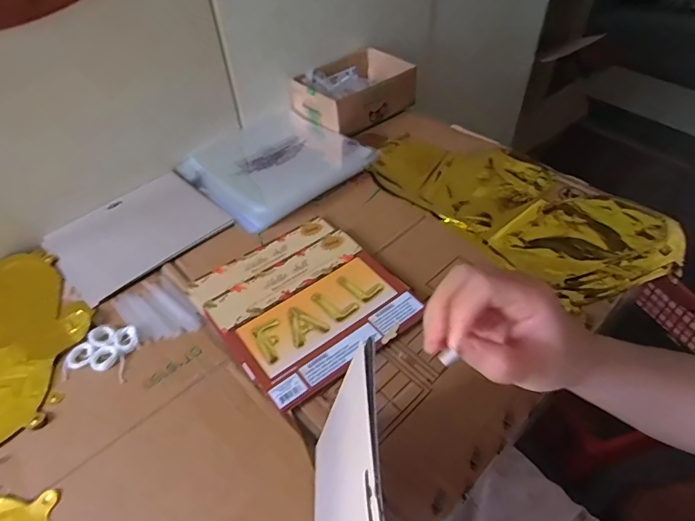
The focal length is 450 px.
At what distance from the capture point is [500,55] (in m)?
1.280

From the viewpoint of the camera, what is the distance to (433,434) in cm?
42.7

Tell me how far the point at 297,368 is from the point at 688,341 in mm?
865

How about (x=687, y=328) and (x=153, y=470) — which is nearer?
(x=153, y=470)

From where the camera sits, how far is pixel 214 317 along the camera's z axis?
1.670 ft

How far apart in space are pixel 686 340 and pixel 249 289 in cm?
89.4

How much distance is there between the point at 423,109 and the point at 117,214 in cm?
105.4

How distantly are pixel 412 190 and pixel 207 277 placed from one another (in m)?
0.314

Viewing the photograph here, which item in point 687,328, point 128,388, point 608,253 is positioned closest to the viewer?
point 128,388

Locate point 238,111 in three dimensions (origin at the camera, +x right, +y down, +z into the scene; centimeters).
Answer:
(-18.2, -24.8, 75.2)

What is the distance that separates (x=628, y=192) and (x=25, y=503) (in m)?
2.866

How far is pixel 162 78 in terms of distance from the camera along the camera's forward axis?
2.196ft

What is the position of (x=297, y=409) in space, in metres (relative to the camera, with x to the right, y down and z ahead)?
(-0.050, 0.146, 0.446)

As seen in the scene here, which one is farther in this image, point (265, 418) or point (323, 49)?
point (323, 49)

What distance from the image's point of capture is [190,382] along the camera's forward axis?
467 millimetres

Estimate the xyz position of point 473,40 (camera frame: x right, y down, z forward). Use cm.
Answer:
(35.3, -61.4, 126.7)

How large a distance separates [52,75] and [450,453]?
0.651 m

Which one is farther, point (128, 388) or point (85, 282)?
point (85, 282)

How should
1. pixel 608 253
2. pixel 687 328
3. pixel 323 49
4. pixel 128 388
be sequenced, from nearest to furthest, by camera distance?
pixel 128 388 → pixel 608 253 → pixel 687 328 → pixel 323 49

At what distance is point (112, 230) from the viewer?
65.8 centimetres

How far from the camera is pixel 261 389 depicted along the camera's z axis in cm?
45.3

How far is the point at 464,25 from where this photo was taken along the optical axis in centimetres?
123.4

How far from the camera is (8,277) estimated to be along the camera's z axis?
57.3 cm
